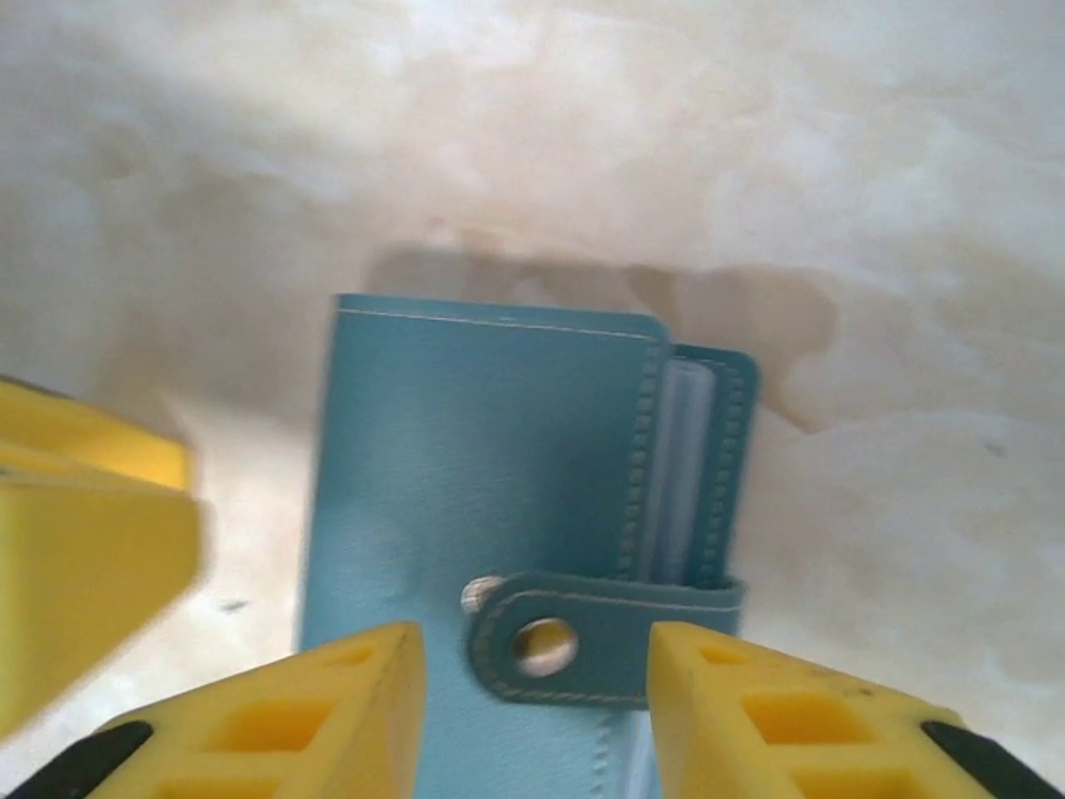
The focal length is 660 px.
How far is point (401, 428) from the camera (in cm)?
11.9
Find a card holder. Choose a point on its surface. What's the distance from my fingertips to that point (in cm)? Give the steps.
Where the fingertips would meet: pixel (537, 654), depth ≈ 9.3 cm
Card holder: pixel (530, 466), depth ≈ 11.3 cm
Forward = object depth - fingertip depth = 11.3 - 9.3 = 2.0 cm
Right of the fingertips ≈ -0.1 cm
Down from the fingertips ≈ -2.5 cm
Distance = sqrt(forward^2 + right^2 + down^2) = sqrt(2.0^2 + (-0.1)^2 + (-2.5)^2) = 3.2 cm
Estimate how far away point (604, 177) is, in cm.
12.9
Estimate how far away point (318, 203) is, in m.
0.144
